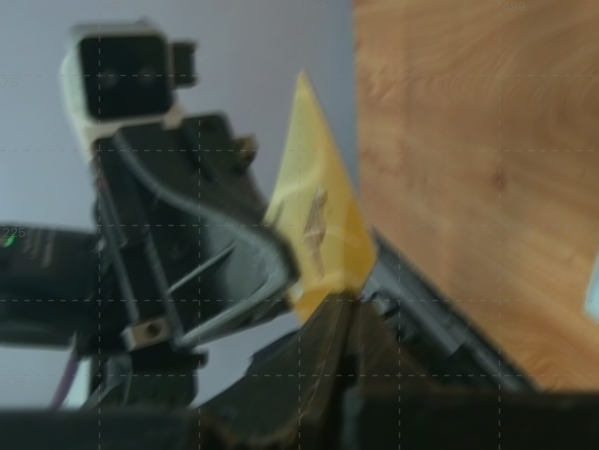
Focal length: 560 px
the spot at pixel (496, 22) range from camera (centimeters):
33
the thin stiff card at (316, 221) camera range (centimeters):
16
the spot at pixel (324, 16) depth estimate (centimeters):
68
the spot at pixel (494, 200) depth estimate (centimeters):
36
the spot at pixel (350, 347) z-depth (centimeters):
10
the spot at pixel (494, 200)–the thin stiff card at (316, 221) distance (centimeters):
23
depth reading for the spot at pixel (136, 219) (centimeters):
26
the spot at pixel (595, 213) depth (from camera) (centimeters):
26
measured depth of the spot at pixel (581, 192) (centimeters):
27
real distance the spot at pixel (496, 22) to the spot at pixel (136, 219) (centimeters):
24
